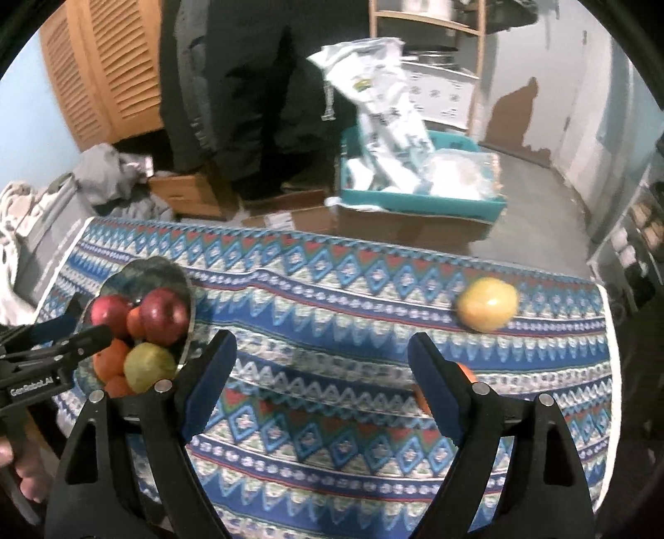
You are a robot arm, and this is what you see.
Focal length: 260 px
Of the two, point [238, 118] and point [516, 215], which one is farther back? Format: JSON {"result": "point [516, 215]"}
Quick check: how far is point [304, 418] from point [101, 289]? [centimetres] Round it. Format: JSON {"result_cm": 36}
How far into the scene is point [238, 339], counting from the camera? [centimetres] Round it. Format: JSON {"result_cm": 26}
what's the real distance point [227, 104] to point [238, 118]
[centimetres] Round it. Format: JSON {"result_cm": 4}
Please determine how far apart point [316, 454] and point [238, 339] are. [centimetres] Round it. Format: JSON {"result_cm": 15}
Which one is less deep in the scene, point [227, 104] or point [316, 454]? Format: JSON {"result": "point [316, 454]"}
